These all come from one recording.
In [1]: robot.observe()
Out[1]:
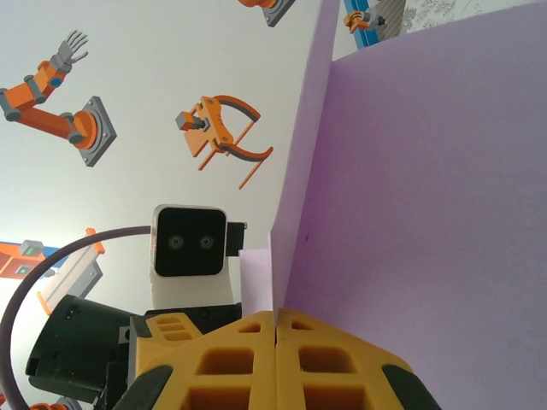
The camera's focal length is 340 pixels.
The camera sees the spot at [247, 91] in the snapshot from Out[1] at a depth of 63 cm.
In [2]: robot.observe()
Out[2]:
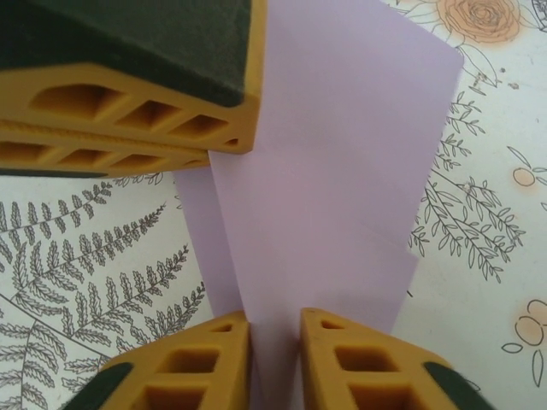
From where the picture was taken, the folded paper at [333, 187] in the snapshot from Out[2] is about 12 cm away.
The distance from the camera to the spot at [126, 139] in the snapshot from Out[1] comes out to 61 cm.
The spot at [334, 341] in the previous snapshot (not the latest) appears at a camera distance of 7 cm.
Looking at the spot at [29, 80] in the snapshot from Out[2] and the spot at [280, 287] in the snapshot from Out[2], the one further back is the spot at [280, 287] in the snapshot from Out[2].
